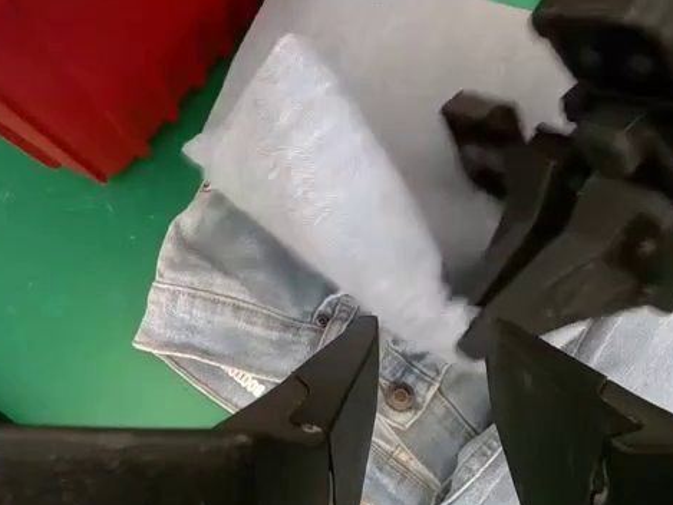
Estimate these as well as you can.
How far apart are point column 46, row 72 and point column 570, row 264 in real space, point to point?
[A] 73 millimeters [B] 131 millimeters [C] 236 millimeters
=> [C]
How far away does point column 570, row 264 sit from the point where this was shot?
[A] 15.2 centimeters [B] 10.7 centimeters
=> [A]
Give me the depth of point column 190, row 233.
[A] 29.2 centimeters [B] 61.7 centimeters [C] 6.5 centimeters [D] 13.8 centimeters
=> [A]
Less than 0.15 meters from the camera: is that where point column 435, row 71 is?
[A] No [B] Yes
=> [A]
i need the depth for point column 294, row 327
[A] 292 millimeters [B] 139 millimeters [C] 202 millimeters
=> [A]
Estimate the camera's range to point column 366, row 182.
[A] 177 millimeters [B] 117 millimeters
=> [A]
